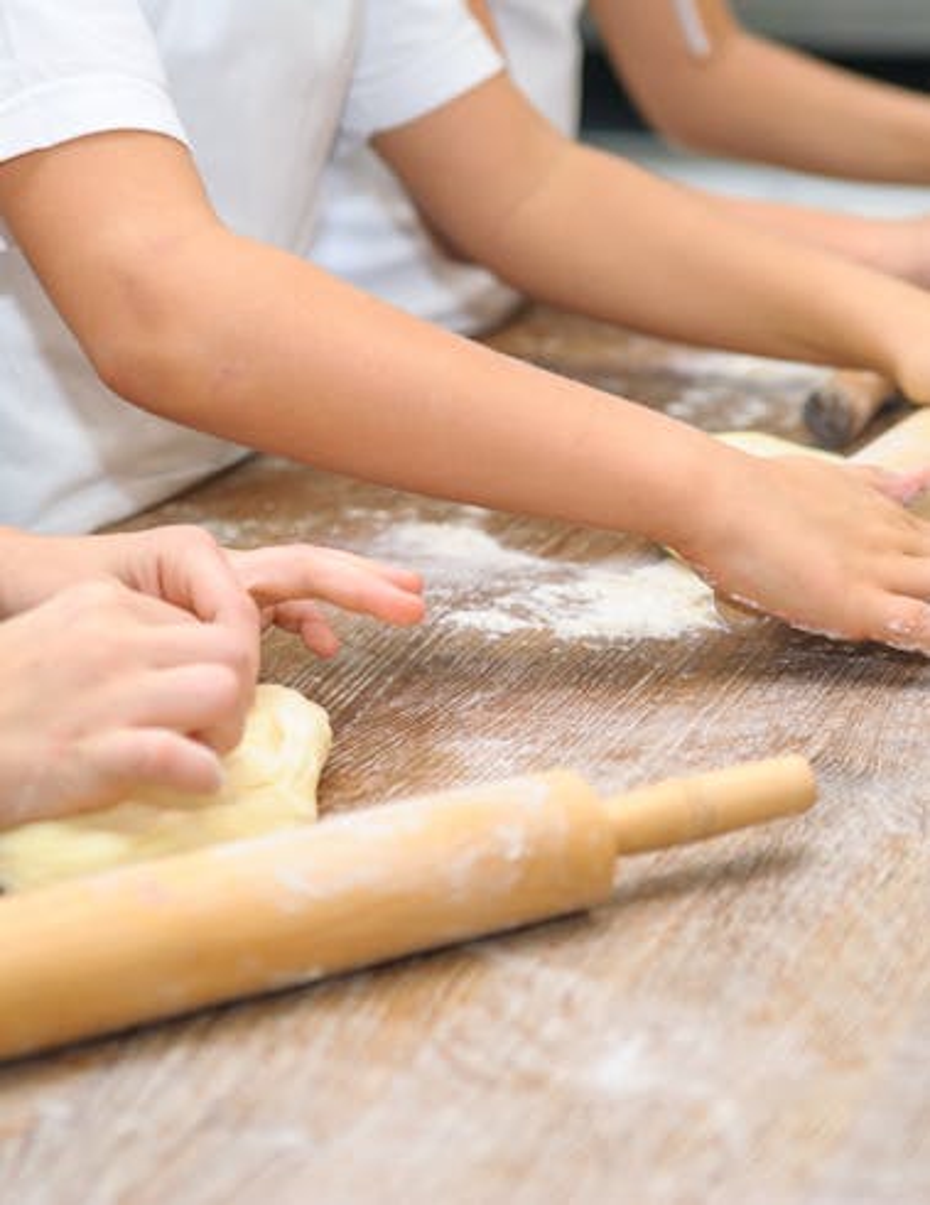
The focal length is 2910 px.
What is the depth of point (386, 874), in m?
1.15
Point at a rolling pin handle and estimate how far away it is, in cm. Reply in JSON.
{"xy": [710, 803], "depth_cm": 119.2}
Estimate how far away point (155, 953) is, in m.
1.11
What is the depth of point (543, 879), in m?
1.17
